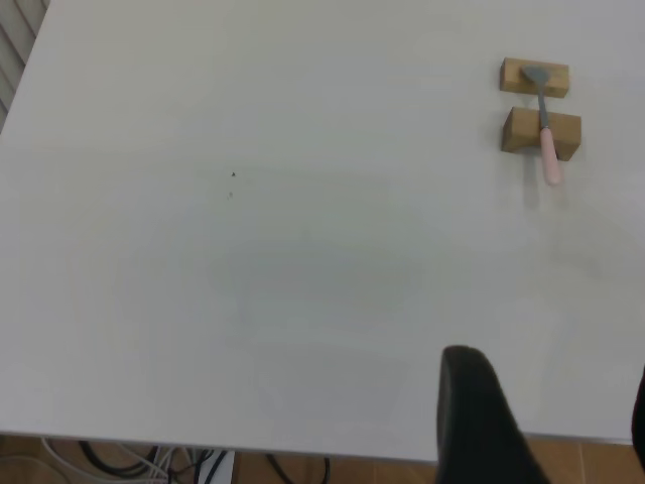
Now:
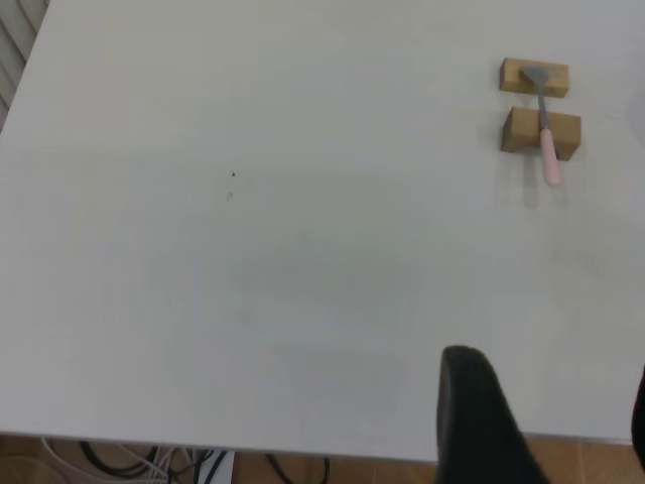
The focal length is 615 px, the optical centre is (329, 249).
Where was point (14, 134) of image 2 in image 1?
[14, 134]
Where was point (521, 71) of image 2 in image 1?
[521, 70]
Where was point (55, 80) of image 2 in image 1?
[55, 79]
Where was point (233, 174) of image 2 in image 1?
[232, 174]
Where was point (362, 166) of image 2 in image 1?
[362, 166]
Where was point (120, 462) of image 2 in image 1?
[120, 462]
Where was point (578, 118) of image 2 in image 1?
[578, 118]
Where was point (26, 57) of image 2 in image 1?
[25, 60]
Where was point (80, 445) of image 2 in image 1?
[79, 445]
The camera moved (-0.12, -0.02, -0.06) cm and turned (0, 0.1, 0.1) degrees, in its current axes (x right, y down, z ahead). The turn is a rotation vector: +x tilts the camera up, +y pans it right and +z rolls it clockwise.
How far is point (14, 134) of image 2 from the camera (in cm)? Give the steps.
Match in image 1: (14, 134)
Lens distortion: small
With the camera's turn undone = (14, 134) rotated by (0, -0.1, -0.1) degrees = (12, 134)
Shift in x = 12 - 14 = -2 px, too small to triangulate
Estimated depth ≈ 58.4 cm
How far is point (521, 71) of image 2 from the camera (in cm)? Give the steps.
Match in image 1: (521, 70)
Lens distortion: small
With the camera's turn undone = (521, 70) rotated by (0, -0.1, -0.1) degrees = (520, 70)
Shift in x = 520 - 521 = -1 px, too small to triangulate
Estimated depth ≈ 61.2 cm
